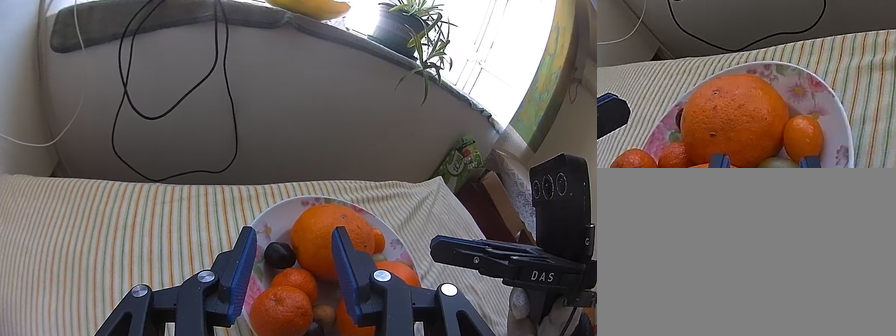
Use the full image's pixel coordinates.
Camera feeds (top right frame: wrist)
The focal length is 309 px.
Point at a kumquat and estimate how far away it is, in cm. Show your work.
Pixel: (803, 138)
Edge pixels: (782, 143), (823, 131)
Size in the image = √((823 − 782)² + (143 − 131)²) = 43 px
Real size ≈ 2.5 cm
Distance from the camera = focal length × real size ÷ size in the image = 309 × 2.5 ÷ 43 = 18.0 cm
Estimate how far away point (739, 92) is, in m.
0.18
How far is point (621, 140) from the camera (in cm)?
32.4
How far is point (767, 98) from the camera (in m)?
0.19
